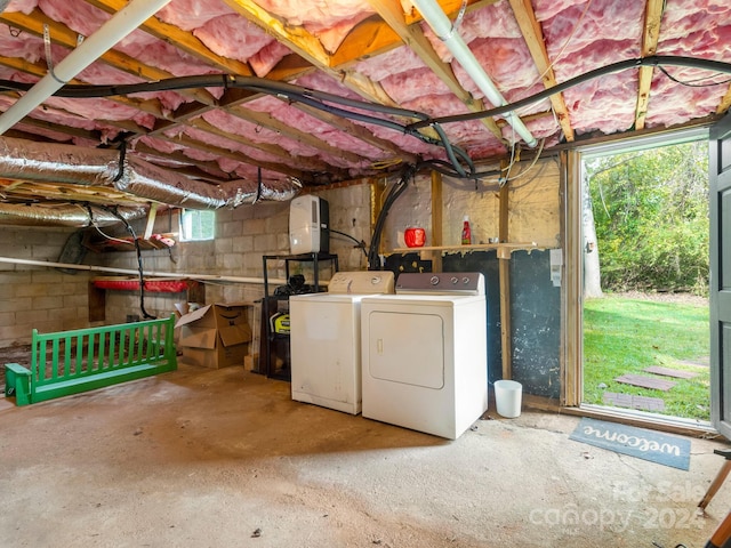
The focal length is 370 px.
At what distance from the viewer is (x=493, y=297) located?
3086 millimetres

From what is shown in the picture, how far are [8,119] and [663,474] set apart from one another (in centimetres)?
400

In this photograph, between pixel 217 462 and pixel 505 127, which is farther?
pixel 505 127

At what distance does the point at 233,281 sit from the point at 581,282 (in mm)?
3945

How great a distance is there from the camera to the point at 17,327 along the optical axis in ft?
19.5

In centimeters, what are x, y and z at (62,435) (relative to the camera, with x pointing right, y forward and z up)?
(-207, 249, -110)

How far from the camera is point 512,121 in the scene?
89.6 inches

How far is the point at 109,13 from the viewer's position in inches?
54.3

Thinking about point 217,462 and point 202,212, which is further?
point 202,212

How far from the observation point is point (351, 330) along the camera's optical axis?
2.75 meters

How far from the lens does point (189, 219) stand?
17.8 ft

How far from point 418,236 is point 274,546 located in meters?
2.40

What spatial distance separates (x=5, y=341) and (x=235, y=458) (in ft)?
20.2

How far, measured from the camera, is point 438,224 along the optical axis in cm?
335

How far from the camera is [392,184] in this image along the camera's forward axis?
11.8ft

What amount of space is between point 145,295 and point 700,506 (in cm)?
678

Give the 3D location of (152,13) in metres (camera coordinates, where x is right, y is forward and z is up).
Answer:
(-0.66, 1.13, 0.81)

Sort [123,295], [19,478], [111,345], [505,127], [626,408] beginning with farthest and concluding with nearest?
[123,295] → [111,345] → [626,408] → [505,127] → [19,478]

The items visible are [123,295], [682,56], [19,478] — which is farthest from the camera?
[123,295]

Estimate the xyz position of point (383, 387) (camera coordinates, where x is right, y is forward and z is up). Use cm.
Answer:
(13, 260, -81)

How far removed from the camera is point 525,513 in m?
1.67

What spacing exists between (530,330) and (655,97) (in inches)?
68.3

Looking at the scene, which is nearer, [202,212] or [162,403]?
[162,403]
